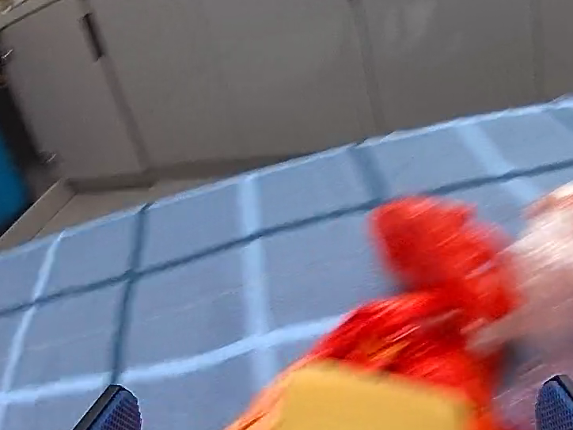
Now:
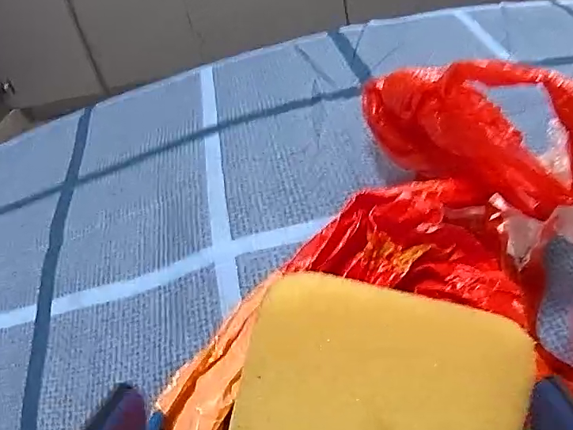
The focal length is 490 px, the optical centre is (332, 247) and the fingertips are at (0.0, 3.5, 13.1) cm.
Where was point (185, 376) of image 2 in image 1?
out of view
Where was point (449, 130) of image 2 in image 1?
[429, 254]
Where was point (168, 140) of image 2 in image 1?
[217, 243]
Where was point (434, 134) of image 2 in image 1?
[419, 256]
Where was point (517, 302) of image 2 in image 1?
[470, 383]
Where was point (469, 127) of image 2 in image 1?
[443, 253]
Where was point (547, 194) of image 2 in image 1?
[494, 305]
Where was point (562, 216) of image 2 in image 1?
[510, 320]
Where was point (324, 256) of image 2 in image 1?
[337, 347]
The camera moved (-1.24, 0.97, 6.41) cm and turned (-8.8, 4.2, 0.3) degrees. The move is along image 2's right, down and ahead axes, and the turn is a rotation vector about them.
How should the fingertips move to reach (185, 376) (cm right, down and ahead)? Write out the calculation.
Same point in image 1: out of view, so can't triangulate
Depth by eye ≈ 13.6 cm
Right of the camera ≈ -4.3 cm
Down from the camera ≈ 3.8 cm
Offset = (right, down, depth) - fingertips = (-4.3, 3.8, 13.6) - (0.0, 3.5, 13.1) = (-4.3, 0.3, 0.5) cm
Between the fingers? maybe
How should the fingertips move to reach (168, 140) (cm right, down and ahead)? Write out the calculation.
Same point in image 1: (217, 243)
Lens distortion: too large to triangulate
Depth by eye ≈ 30.0 cm
Right of the camera ≈ -10.6 cm
Down from the camera ≈ -7.0 cm
Offset = (right, down, depth) - fingertips = (-10.6, -7.0, 30.0) - (0.0, 3.5, 13.1) = (-10.6, -10.5, 16.9) cm
Between the fingers? no
